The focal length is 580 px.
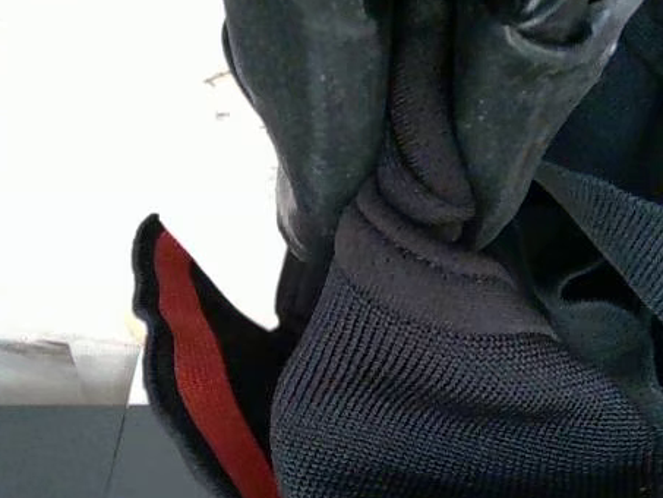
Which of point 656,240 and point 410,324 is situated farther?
point 656,240

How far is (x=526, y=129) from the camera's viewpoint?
0.202 ft

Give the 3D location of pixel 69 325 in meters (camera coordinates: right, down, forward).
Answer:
(-0.479, 0.143, 1.103)

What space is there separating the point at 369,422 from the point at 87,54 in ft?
2.74

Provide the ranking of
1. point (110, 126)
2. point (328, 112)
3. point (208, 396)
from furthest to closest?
point (110, 126)
point (208, 396)
point (328, 112)

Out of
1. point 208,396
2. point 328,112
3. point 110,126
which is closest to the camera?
point 328,112

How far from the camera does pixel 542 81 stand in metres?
0.06

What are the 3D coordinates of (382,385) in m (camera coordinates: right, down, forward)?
(0.006, 0.017, 0.071)

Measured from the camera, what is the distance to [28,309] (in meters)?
1.07

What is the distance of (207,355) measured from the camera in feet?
0.29

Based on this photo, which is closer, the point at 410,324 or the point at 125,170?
the point at 410,324

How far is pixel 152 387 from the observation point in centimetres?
8.5

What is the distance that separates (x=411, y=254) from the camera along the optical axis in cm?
7.1

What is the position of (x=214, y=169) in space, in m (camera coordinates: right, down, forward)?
(-0.177, -0.120, 0.912)

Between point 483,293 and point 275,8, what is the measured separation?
0.134 ft

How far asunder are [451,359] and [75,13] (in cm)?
82.0

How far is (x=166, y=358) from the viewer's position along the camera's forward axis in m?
0.09

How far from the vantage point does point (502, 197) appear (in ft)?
0.23

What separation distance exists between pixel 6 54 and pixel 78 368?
62.8 cm

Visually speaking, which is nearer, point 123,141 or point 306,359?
point 306,359

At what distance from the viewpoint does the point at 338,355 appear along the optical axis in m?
0.07

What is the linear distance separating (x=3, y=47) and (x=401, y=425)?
0.87 metres
